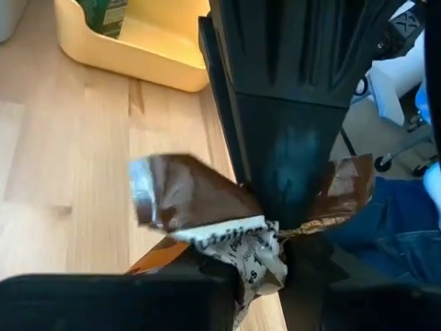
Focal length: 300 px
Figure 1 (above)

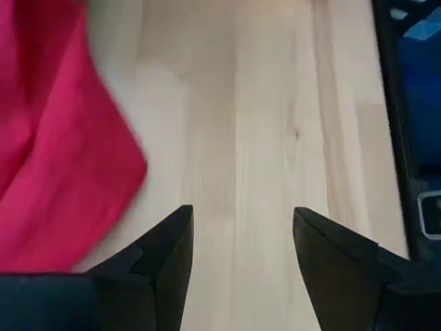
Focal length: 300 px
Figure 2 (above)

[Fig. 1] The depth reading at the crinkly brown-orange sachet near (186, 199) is 7.7 cm.
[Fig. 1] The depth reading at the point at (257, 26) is 7.2 cm.
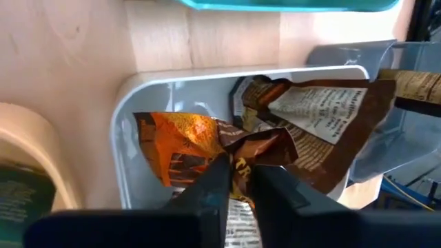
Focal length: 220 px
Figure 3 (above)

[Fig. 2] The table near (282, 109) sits 30.2 cm from the camera.
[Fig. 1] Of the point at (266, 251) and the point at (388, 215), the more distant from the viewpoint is the point at (388, 215).
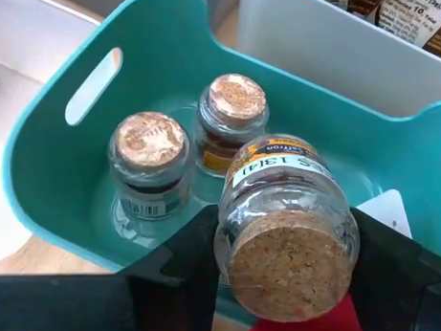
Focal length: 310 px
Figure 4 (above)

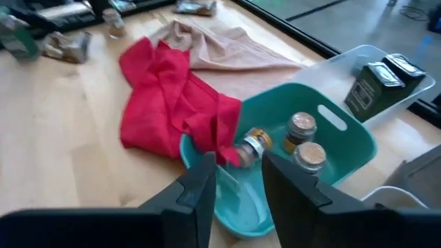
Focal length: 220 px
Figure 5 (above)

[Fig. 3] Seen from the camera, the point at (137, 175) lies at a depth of 19.8 cm.
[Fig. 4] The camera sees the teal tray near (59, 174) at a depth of 14.0 cm.
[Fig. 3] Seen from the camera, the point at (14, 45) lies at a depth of 13.6 cm.
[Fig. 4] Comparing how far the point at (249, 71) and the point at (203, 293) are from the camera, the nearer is the point at (203, 293).
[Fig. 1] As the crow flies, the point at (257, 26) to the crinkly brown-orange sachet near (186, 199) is 4.6 cm.
